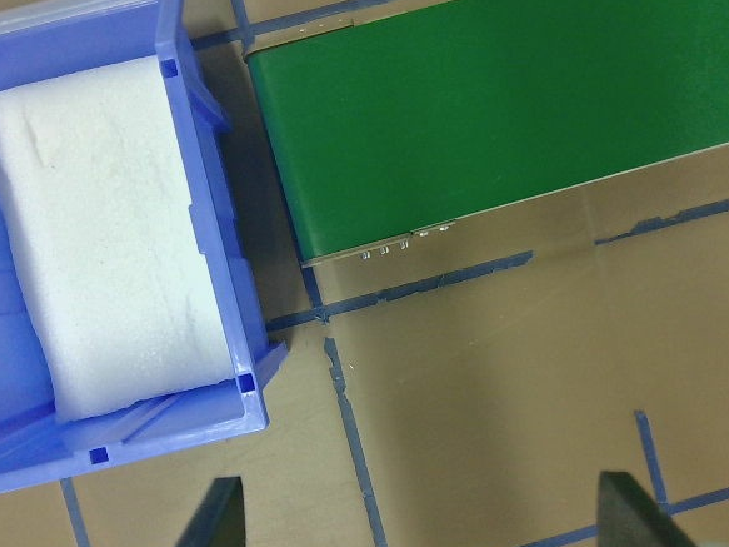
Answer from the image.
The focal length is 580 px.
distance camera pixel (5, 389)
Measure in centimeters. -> The camera is 41.8 centimeters from pixel (5, 389).
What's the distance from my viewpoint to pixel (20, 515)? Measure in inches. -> The depth is 19.1 inches.
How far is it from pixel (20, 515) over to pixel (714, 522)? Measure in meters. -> Approximately 0.590 meters.
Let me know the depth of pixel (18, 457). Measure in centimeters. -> The depth is 37.7 centimeters.
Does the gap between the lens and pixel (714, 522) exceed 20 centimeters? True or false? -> True.
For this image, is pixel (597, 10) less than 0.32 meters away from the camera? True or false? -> False.
